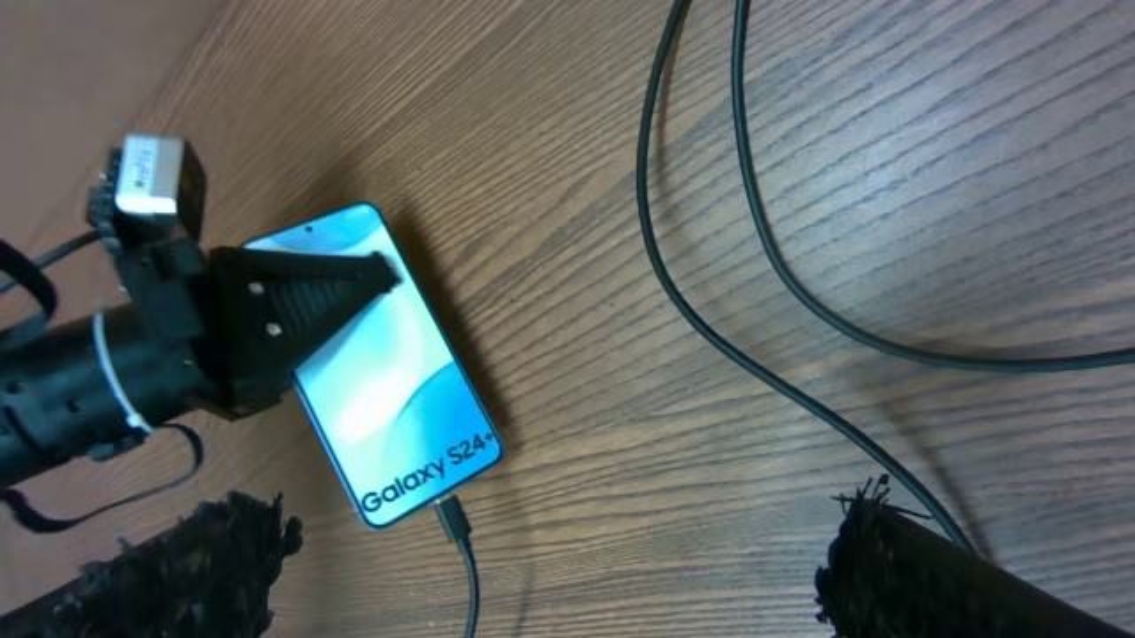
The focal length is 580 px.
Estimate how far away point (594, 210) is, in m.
0.284
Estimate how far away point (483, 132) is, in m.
0.313
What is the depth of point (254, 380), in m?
0.256
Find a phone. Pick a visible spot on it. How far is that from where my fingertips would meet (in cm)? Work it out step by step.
Where the fingertips would meet: pixel (560, 527), depth ≈ 9.5 cm
Phone: pixel (396, 410), depth ≈ 28.9 cm
Forward = object depth − fingertip depth = 28.9 − 9.5 = 19.4 cm
Right of the fingertips ≈ -8.3 cm
Down from the fingertips ≈ 1.2 cm
Distance = √(forward² + right² + down²) = √(19.4² + (-8.3)² + 1.2²) = 21.1 cm
